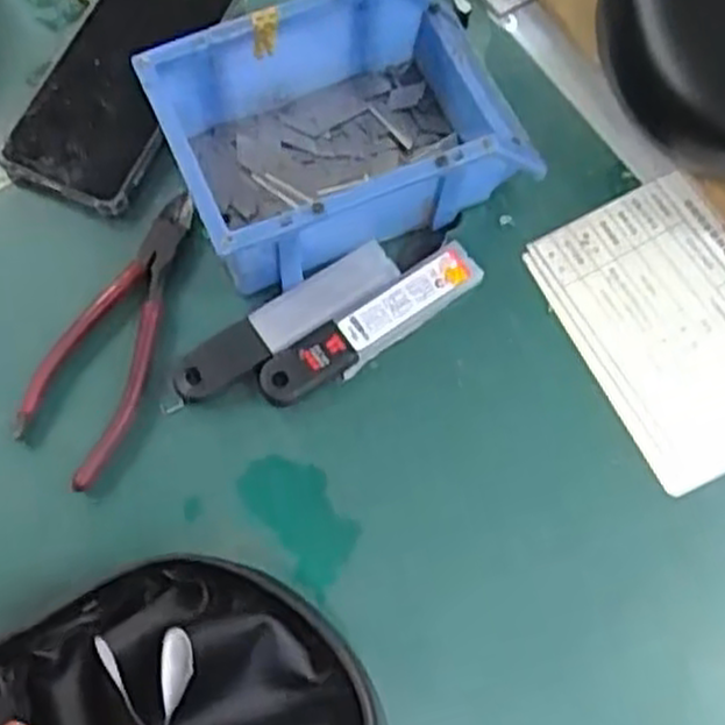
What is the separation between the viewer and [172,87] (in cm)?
44.8

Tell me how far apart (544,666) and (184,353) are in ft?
0.764

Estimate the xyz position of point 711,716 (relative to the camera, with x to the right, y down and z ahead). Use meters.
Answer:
(0.163, 0.166, 0.427)

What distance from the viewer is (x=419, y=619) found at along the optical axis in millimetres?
431

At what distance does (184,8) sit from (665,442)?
0.358 metres

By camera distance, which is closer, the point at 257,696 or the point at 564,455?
the point at 257,696

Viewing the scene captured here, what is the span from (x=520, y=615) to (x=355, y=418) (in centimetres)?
12.3

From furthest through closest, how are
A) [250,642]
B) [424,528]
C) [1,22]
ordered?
[1,22]
[424,528]
[250,642]

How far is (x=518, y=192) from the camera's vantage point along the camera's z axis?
1.612 feet

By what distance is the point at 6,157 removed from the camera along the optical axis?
0.483 meters

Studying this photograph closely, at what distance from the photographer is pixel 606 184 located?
0.501 metres

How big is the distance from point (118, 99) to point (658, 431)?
0.338 m

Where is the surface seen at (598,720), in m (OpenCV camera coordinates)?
(0.110, 0.168, 0.424)

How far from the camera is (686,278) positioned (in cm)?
48.7

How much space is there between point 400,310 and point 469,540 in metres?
0.121

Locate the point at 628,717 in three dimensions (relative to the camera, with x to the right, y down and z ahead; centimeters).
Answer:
(12.4, 16.6, 42.5)

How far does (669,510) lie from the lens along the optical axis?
1.466 ft

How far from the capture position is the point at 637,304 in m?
0.480

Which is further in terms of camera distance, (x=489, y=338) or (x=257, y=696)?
(x=489, y=338)

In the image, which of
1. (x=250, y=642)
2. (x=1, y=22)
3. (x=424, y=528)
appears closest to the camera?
(x=250, y=642)

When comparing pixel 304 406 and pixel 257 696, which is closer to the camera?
pixel 257 696

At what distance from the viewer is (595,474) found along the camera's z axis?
451 millimetres

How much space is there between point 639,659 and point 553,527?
0.072 meters
